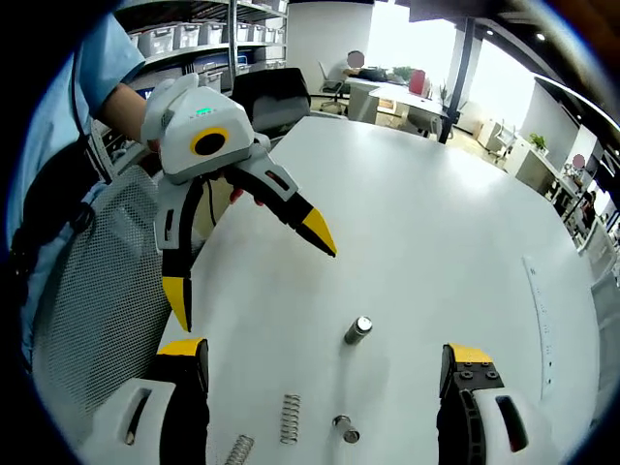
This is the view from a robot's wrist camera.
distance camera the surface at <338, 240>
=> About 27.4 centimetres from the camera.
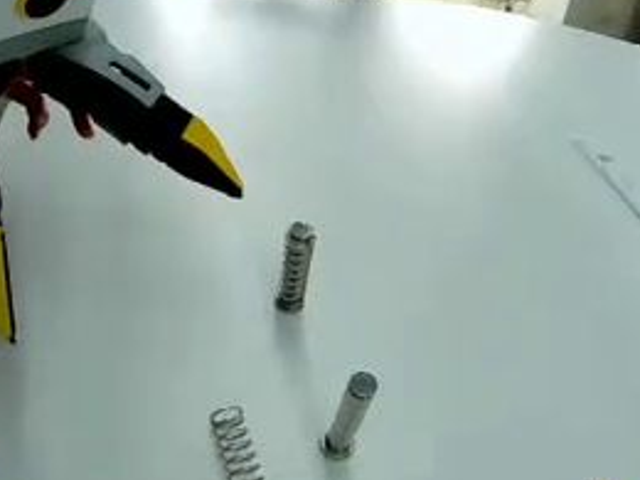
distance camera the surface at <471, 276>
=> About 34.2 centimetres from the camera.
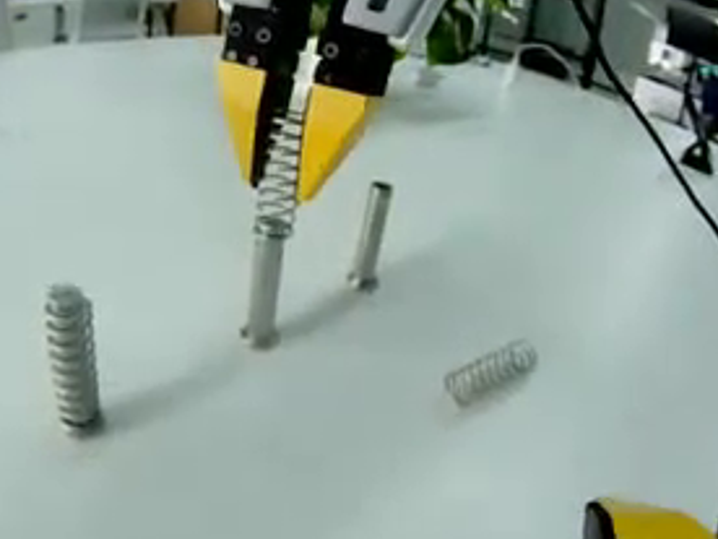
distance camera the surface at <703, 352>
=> About 31.8 centimetres from the camera.
